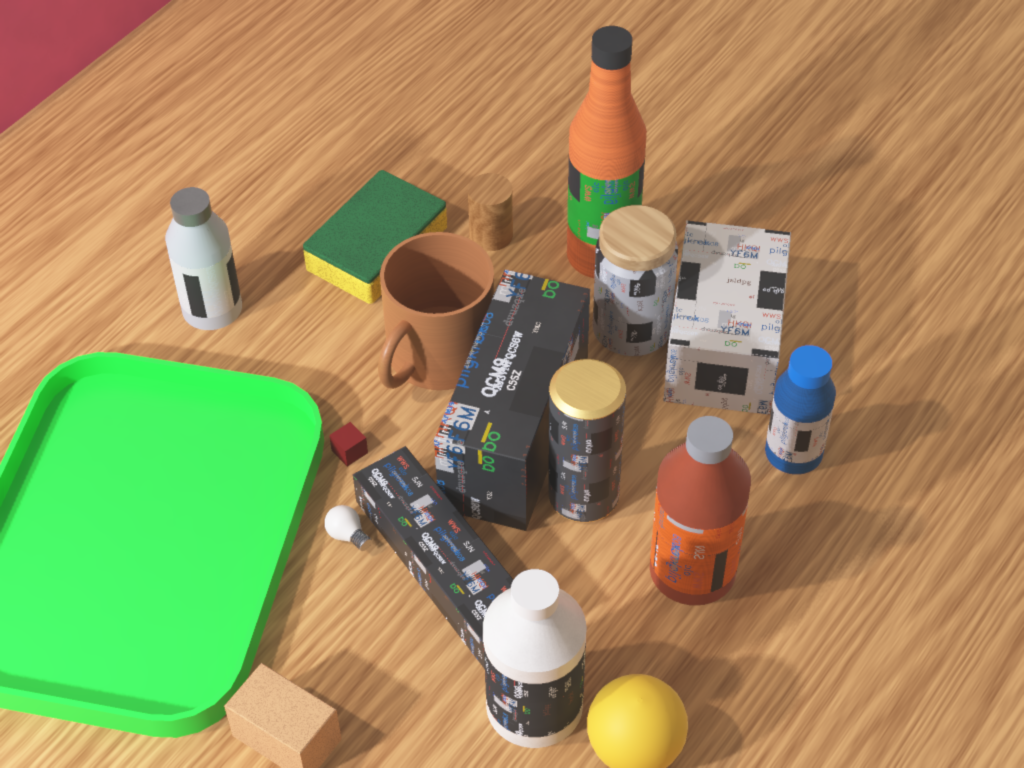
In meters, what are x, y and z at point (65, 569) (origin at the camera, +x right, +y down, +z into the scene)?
(-0.325, 0.135, 1.321)

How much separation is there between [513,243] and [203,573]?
397 mm

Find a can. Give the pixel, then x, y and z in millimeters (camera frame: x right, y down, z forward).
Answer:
[585,439], at (51, 39, 1261)

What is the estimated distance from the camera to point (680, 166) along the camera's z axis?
1.577 metres

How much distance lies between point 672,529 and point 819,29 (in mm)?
645

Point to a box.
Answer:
(433, 542)

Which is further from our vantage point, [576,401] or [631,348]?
[631,348]

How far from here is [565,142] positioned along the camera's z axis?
62.88 inches

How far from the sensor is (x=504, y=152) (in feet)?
5.216

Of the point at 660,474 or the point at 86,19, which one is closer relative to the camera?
the point at 660,474

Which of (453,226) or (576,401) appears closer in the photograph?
(576,401)

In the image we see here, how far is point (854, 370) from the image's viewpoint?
1.434m

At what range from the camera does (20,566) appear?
4.340ft

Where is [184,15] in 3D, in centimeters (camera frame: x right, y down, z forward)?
(-30.8, -34.7, 170.8)

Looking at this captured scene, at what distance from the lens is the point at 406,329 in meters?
1.366

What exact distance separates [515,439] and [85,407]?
1.180ft

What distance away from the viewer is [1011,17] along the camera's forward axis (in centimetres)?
169.6

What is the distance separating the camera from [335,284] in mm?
1490

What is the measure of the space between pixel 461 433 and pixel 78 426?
32.0cm
